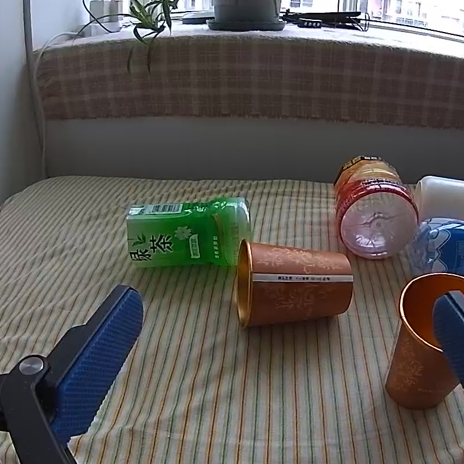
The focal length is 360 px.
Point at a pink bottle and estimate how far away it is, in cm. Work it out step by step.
Pixel: (374, 219)
Edge pixels: (334, 210), (416, 205)
Span in the image = √((416 - 334)² + (210 - 205)²) = 82 px
True span ≈ 8.0 cm
Depth = focal length × true span / span in the image = 360 × 8.0 / 82 = 35.1 cm
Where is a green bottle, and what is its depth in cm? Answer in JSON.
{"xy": [187, 239], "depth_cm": 31.0}
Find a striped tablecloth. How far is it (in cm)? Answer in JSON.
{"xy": [179, 376], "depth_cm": 22.9}
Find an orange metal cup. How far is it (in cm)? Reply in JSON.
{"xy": [420, 361], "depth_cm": 18.2}
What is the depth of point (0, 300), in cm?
25.7
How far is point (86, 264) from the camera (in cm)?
32.3
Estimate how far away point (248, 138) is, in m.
0.576
